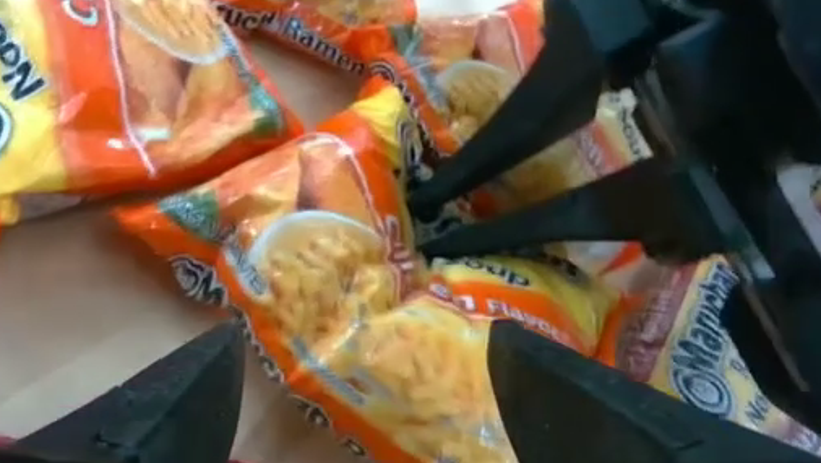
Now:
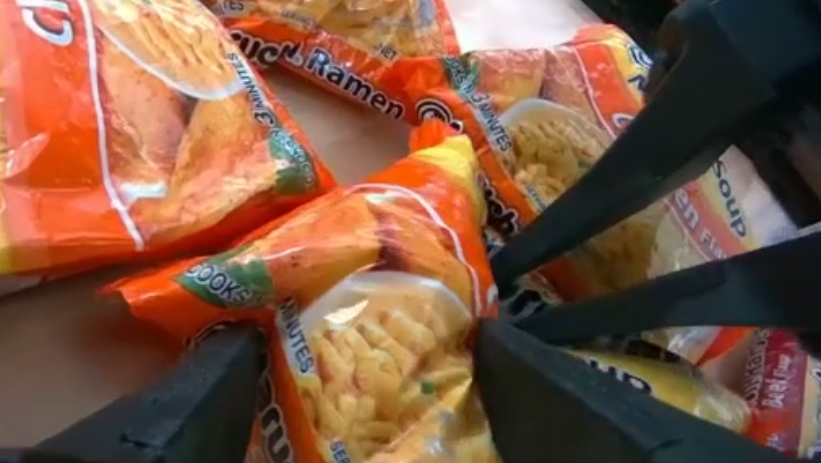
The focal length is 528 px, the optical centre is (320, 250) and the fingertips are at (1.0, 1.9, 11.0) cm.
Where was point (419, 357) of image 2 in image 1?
[342, 269]
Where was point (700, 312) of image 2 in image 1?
[563, 227]
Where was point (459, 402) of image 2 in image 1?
[374, 294]
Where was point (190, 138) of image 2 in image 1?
[187, 94]
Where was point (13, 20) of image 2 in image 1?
[56, 7]
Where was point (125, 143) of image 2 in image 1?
[140, 99]
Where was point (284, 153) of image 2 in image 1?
[261, 105]
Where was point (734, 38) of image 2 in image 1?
[584, 16]
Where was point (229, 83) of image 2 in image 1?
[216, 50]
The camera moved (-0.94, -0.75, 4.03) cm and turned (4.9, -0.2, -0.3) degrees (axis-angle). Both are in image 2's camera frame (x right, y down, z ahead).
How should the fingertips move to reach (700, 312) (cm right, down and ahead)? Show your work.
Same point in image 1: (563, 227)
Lens distortion: small
Corrected for the turn = (563, 227) rotated by (-4.9, 0.2, 0.3) degrees = (565, 273)
Disparity in x = 565 - 700 = -135 px
Pixels from centre = 565 - 320 = 245 px
Depth = (focal length × move right - pixels from centre × move ahead) / disparity = (528 × (-0.94) - 245 × 4.03) / (-135) = (-496.32 - 987.35) / (-135) = -1483.67 / (-135) = 11.0 cm
Right of the camera = (x - centre x) × depth / focal length = (700 - 320) × 11.0 / 528 = 7.9 cm
Down from the camera = (y - centre y) × depth / focal length = (312 - 250) × 11.0 / 528 = 1.3 cm
From the fingertips = (right, down, depth) - fingertips = (7.9, 1.3, 11.0) - (1.0, 1.9, 11.0) = (6.9, -0.6, 0.0) cm
Would the fingertips close on that exact spot? no
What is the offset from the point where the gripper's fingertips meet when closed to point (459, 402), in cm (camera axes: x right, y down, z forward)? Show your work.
Same point in image 1: (374, 294)
Lens distortion: small
Corrected for the turn = (374, 294) rotated by (-4.9, 0.2, 0.3) degrees = (376, 340)
Disparity in x = 376 - 459 = -83 px
Pixels from centre = 376 - 320 = 56 px
Depth = (focal length × move right - pixels from centre × move ahead) / disparity = (528 × (-0.94) - 56 × 4.03) / (-83) = (-496.32 - 225.68) / (-83) = -722 / (-83) = 8.7 cm
Right of the camera = (x - centre x) × depth / focal length = (459 - 320) × 8.7 / 528 = 2.3 cm
Down from the camera = (y - centre y) × depth / focal length = (402 - 250) × 8.7 / 528 = 2.5 cm
From the fingertips = (right, down, depth) - fingertips = (2.3, 2.5, 8.7) - (1.0, 1.9, 11.0) = (1.3, 0.6, -2.3) cm
Would the fingertips close on that exact spot? yes
